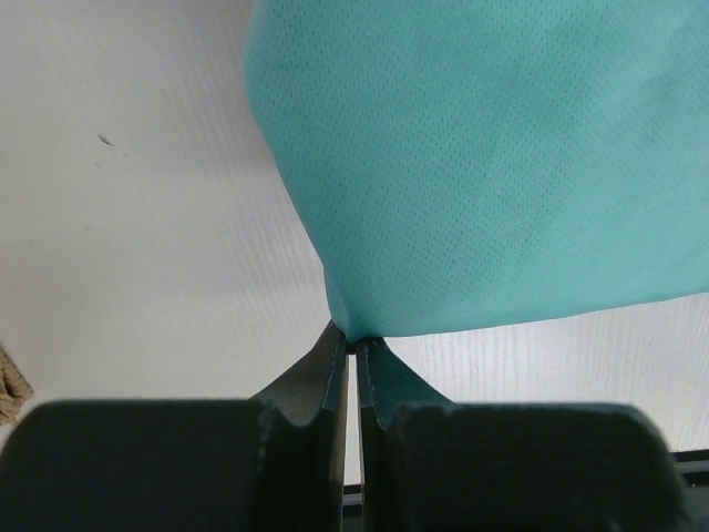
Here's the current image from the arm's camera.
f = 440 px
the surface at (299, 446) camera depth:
1.7 inches.
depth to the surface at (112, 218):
8.9 inches.
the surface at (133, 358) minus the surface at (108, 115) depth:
2.7 inches.
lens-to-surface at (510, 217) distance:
5.4 inches.
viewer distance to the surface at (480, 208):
5.3 inches.
